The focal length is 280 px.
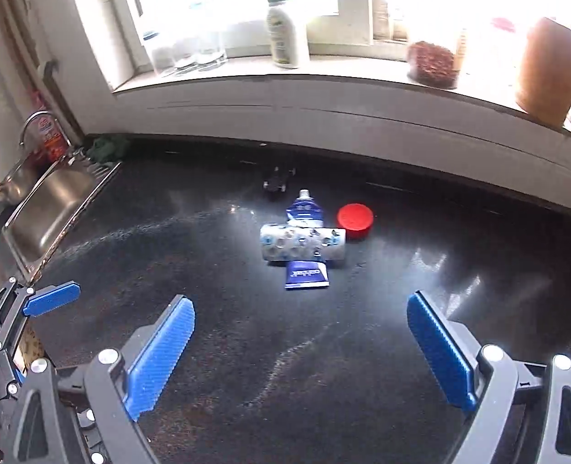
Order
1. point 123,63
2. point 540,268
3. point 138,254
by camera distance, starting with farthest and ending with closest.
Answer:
point 123,63
point 138,254
point 540,268

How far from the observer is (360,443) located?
220 mm

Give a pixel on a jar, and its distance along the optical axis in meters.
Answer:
[432, 64], 0.272 meters

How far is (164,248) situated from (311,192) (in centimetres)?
25.2

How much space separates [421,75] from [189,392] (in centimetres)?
48.2

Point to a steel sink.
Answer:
(49, 205)

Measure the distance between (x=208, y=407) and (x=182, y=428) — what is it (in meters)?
0.046

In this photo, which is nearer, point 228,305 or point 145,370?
point 145,370

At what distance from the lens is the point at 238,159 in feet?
1.709

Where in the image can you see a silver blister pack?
[303,245]

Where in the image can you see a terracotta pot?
[549, 70]

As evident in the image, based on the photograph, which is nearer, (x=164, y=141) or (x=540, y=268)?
(x=540, y=268)

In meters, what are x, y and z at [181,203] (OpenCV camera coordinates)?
(-0.187, -0.049, 0.479)

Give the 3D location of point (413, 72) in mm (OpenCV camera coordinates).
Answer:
(164, -206, 292)

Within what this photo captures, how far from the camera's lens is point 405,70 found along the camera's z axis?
31.9cm

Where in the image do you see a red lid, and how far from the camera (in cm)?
[355,220], 37.2 cm

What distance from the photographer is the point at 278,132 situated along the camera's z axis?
1.484ft

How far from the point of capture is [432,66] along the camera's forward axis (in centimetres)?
27.1

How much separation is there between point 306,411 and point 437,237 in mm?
283

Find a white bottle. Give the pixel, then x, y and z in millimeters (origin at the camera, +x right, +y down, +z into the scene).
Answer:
[285, 36], at (-3, -271, 322)

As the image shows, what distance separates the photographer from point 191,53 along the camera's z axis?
43.8cm

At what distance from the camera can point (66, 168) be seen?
27.72 inches

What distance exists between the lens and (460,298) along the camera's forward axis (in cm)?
29.3
